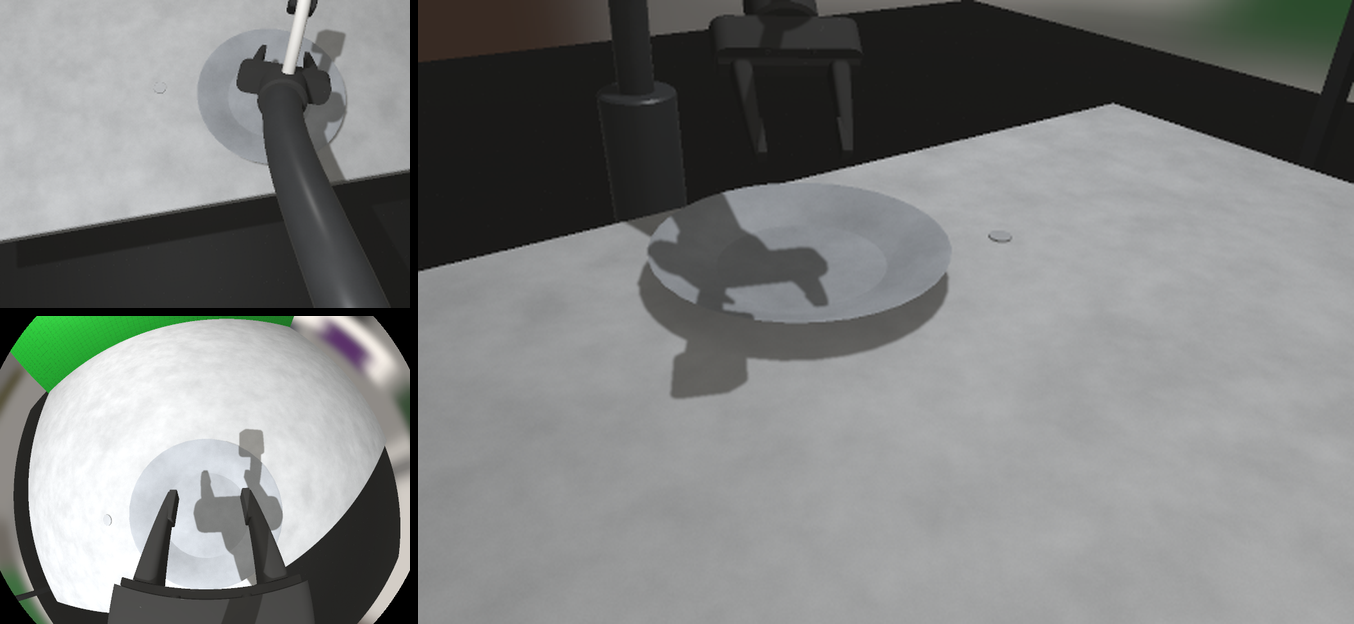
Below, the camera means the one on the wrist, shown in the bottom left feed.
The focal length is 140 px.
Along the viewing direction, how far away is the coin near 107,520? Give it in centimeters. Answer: Approx. 20.1 centimeters.
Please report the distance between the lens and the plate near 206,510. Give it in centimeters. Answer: Approx. 20.6 centimeters.
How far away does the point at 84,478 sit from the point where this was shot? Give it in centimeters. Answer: Approx. 22.2 centimeters.
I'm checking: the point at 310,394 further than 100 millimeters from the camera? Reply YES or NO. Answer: YES.
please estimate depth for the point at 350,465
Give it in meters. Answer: Approx. 0.230 meters.
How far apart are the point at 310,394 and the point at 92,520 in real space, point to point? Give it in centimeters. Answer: Approx. 61.0 centimeters.
